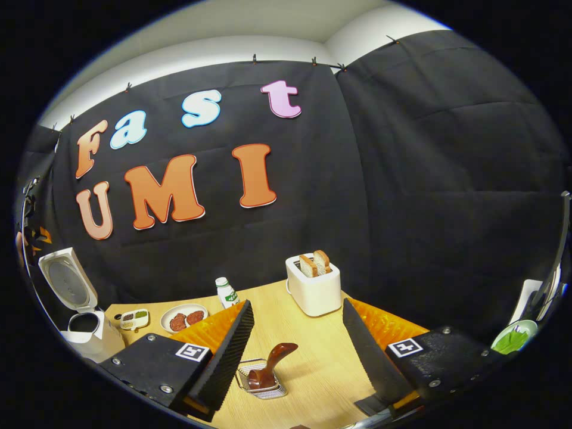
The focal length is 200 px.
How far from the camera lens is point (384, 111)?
27.39 inches

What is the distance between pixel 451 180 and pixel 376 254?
574 mm

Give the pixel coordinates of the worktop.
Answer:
(316, 364)

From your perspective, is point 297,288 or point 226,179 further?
point 226,179

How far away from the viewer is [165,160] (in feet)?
2.222

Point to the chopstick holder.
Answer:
(262,381)

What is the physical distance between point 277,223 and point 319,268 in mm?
358

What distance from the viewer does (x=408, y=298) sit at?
71.1cm

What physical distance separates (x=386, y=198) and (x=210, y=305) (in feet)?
3.089

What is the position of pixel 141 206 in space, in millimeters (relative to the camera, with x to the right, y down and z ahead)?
(-633, -44, 657)

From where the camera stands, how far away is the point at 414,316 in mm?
661

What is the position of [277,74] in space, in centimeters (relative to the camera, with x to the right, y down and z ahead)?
(-5.5, -87.8, 78.1)

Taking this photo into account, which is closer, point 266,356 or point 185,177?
point 266,356

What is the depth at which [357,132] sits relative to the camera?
873 mm

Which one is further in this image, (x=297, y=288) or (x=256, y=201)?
(x=256, y=201)

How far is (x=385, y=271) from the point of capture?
2.759ft

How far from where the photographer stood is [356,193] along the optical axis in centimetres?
92.3

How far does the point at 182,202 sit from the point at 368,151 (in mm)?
907

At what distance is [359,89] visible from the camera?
0.769m
